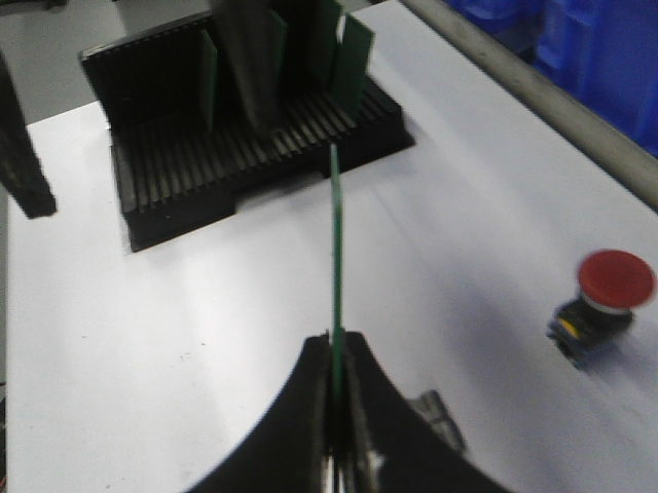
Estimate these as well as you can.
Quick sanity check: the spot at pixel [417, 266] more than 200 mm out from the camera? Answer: Yes.
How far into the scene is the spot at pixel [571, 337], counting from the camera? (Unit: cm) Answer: 30.6 cm.
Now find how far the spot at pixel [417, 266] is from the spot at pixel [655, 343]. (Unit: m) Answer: 0.158 m.
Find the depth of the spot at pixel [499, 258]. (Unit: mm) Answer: 379 mm.
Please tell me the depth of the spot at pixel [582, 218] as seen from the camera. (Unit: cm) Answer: 39.2 cm.
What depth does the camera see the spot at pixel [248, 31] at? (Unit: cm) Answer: 16.6 cm.
